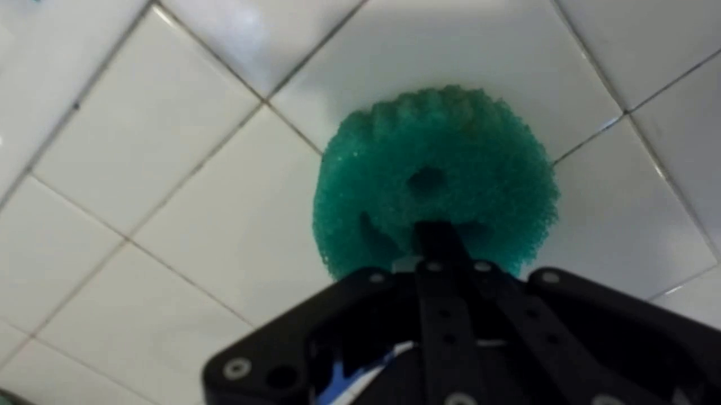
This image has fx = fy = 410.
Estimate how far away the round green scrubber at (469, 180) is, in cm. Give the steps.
Real size ≈ 8.9 cm
Edges: (317, 184), (553, 178)
Size in pixels = √((553 - 317)² + (184 - 178)²) = 236 px
Distance = focal length · real size / size in pixels = 410 · 8.9 / 236 = 15.5 cm
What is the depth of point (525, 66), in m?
0.169
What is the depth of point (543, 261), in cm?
21.8
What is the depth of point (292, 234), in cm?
21.4
